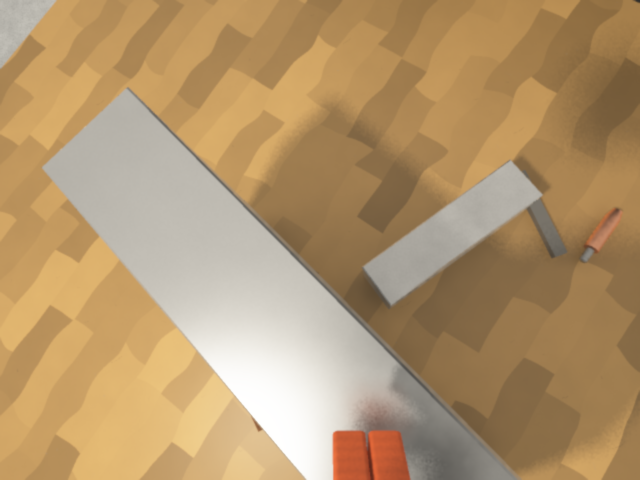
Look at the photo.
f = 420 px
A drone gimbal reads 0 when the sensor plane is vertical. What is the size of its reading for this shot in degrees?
76 deg
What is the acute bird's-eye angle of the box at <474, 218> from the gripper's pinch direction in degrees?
35 deg
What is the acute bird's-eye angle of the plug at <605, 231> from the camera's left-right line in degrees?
52 deg
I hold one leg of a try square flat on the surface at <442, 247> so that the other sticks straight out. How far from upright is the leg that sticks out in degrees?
0 deg
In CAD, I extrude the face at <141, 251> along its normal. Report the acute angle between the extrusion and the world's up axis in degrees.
0 deg
